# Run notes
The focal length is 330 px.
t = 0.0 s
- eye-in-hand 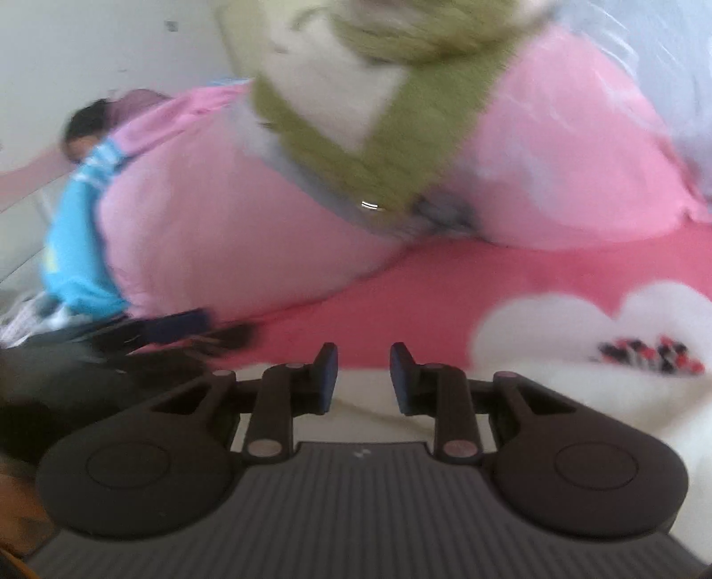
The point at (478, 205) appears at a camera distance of 0.26 meters.
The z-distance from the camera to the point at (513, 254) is 0.27 meters.
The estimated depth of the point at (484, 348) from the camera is 0.21 meters.
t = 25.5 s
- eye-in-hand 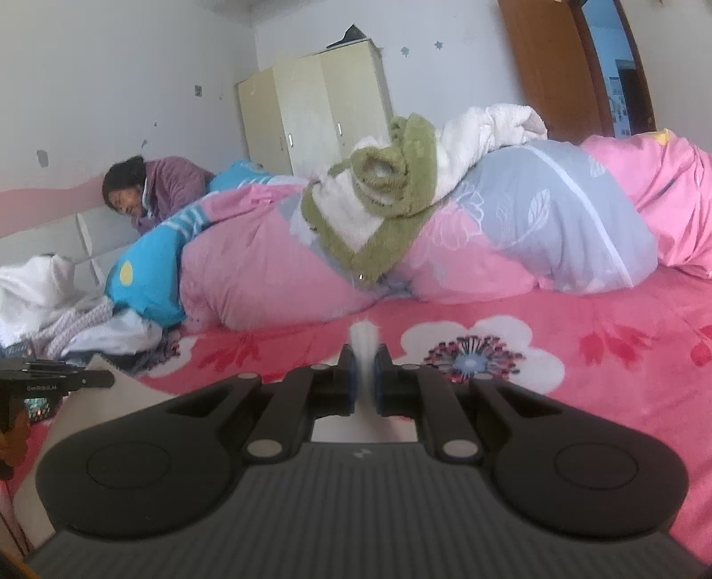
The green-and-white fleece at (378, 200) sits 0.52 meters from the camera.
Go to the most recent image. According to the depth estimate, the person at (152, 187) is 1.04 meters from the camera.
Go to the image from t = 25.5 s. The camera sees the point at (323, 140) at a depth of 2.19 meters.
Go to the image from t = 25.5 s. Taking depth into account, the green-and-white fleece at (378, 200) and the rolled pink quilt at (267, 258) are 0.25 meters apart.
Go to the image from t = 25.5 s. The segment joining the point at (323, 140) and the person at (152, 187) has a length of 1.41 meters.
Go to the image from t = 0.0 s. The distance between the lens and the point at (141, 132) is 0.36 meters.
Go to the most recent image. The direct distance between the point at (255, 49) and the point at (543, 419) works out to 3.36 meters.
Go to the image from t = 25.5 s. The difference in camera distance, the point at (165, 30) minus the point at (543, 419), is 1.39 meters.
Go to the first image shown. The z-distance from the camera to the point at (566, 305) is 0.21 meters.
